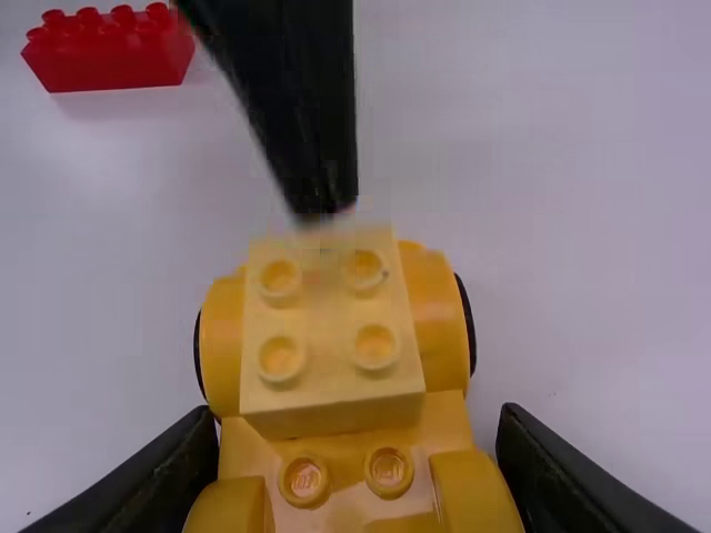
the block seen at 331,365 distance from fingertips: 2.6 cm
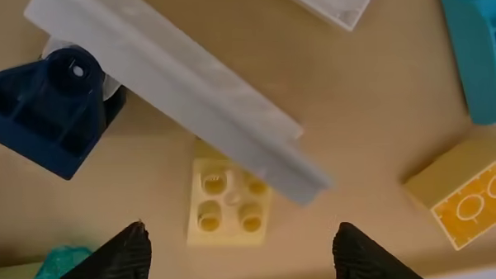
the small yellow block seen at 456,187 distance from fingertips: 10.4 cm
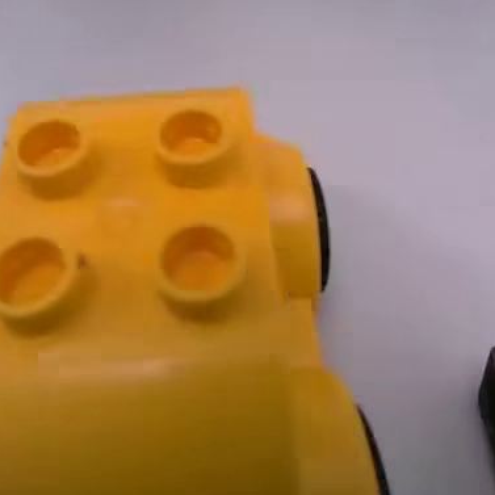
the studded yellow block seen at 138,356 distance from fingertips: 4.1 cm
